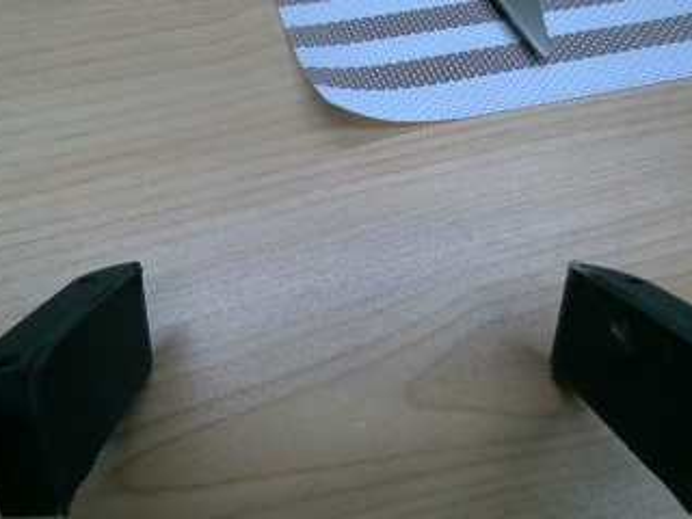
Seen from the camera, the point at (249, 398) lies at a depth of 9.6 centimetres.
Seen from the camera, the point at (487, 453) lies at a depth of 9.5 centimetres.
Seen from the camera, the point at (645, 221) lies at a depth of 12.4 centimetres.
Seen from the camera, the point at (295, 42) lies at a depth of 14.4 centimetres.
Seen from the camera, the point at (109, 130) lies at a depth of 12.4 centimetres.
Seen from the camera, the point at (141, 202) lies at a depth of 11.5 centimetres.
